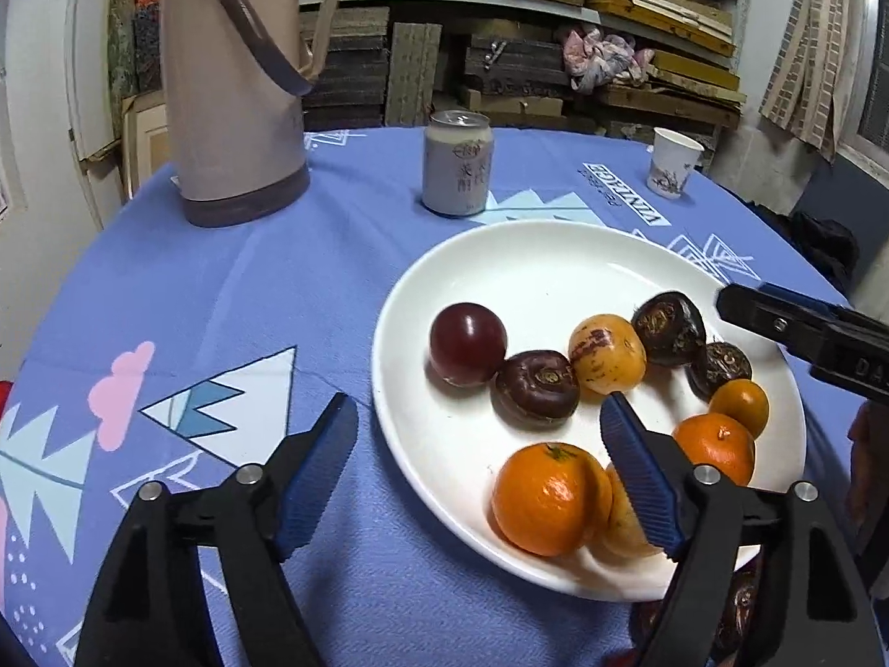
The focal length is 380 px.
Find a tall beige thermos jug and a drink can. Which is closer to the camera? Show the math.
Tall beige thermos jug: pixel (238, 66), depth: about 23.1 cm
Drink can: pixel (455, 139), depth: about 30.4 cm
Depths: 23.1 < 30.4
Closer: tall beige thermos jug
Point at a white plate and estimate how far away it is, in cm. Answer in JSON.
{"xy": [545, 276], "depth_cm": 27.1}
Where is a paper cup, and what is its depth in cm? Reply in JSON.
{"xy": [676, 155], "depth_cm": 42.7}
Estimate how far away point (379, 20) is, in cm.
97.8
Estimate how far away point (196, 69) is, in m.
0.21
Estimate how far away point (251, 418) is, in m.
0.17
